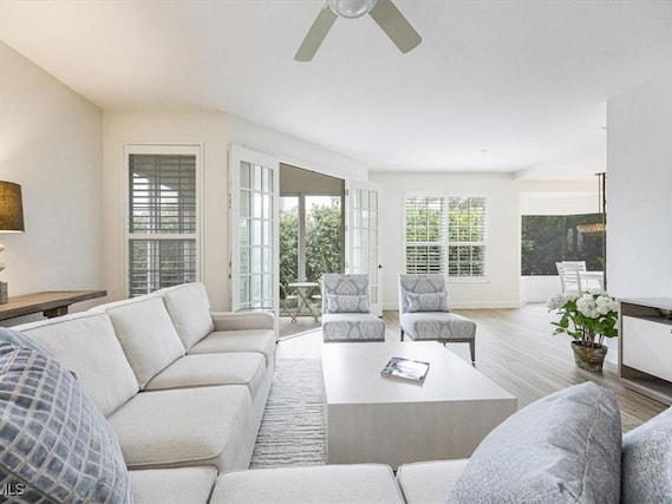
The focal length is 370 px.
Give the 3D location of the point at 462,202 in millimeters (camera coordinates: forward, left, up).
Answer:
(7178, -2423, 955)

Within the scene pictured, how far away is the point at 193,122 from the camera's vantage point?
3833 mm

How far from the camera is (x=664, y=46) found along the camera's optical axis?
2691mm

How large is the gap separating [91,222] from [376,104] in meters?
3.10

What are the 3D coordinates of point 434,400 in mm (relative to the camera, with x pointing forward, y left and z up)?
(1815, -476, -728)

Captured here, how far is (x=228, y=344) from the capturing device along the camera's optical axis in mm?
2591

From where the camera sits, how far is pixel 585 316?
11.3ft

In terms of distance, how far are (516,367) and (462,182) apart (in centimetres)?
436

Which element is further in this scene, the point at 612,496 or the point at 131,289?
the point at 131,289

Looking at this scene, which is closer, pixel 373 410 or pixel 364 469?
pixel 364 469

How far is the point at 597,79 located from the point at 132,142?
173 inches

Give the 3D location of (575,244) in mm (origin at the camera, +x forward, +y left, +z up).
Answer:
(8148, -5164, 152)

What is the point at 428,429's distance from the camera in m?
1.78

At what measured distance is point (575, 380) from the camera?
10.7 feet

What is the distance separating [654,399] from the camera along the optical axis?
2838 millimetres

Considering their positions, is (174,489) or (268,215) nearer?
(174,489)

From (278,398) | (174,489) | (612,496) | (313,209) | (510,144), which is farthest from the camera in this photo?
(313,209)

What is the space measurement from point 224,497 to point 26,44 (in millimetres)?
3228

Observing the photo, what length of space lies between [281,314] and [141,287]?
2760 millimetres

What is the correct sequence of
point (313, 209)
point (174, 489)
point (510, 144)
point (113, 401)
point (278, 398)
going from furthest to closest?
point (313, 209)
point (510, 144)
point (278, 398)
point (113, 401)
point (174, 489)

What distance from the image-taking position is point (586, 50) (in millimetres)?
2710

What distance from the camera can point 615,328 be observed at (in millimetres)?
3406

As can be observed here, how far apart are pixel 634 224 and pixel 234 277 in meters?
3.83
